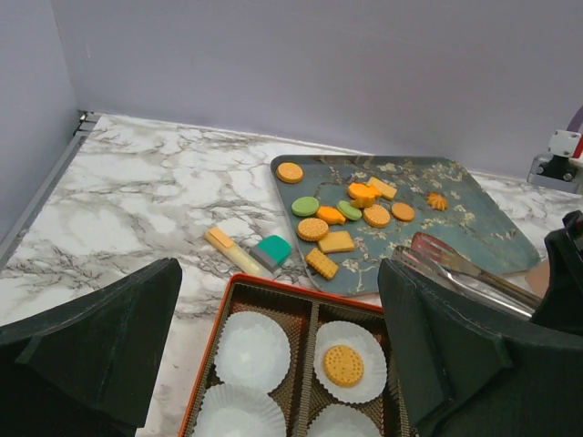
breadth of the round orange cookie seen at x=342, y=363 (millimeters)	48
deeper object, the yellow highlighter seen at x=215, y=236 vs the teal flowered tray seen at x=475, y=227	teal flowered tray
